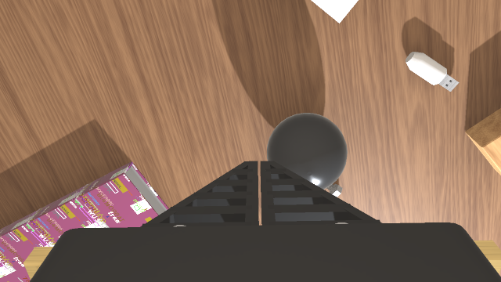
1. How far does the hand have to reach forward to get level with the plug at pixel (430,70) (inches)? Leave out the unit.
5.3
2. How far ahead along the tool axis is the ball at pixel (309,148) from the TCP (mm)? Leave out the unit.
98
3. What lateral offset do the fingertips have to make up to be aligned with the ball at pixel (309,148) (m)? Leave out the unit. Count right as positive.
0.034
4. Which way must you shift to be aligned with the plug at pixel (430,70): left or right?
right
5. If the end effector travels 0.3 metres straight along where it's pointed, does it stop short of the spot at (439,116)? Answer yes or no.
no
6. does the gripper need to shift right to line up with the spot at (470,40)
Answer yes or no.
yes
